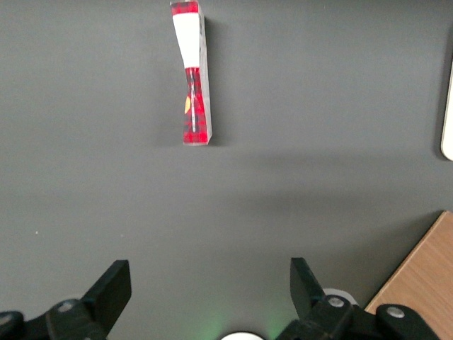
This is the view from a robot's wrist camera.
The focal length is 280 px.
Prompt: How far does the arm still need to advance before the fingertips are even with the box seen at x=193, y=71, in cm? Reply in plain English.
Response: The approach-axis offset between the TCP and the box seen at x=193, y=71 is 27.6 cm.

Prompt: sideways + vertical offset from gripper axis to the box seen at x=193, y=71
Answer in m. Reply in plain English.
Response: The alignment correction needed for the box seen at x=193, y=71 in the tool frame is 0.038 m left and 0.162 m up.

